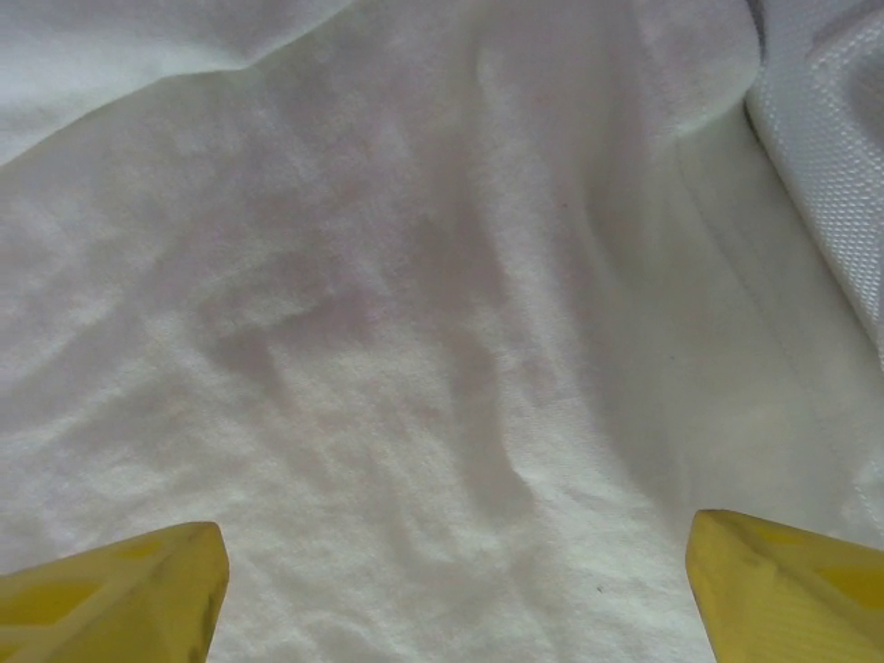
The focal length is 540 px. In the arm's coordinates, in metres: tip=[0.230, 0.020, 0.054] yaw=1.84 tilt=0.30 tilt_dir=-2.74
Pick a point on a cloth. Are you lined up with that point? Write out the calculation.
Cloth: pixel (434, 296)
Spot straight below the gripper: (461, 451)
Offset right in the picture ~ -0.006 m
Offset up in the picture ~ 0.040 m
Picture right, in the arm's axes = (cos(yaw), sin(yaw)) = (cos(1.84), sin(1.84)) = (-0.266, 0.964)
Picture up, in the arm's axes = (-sin(yaw), cos(yaw)) = (-0.964, -0.266)
Move = offset right * picture right + offset up * picture up = -0.006 * (-0.266, 0.964) + 0.040 * (-0.964, -0.266) = (-0.037, -0.016) m
Target = tip + move = (0.230, 0.020) + (-0.037, -0.016) = (0.193, 0.004) m
Length of the move = sqrt((-0.037)**2 + (-0.016)**2) = 0.040 m
Lined up (within 0.02 m)? 0.040 >= 0.02, so no
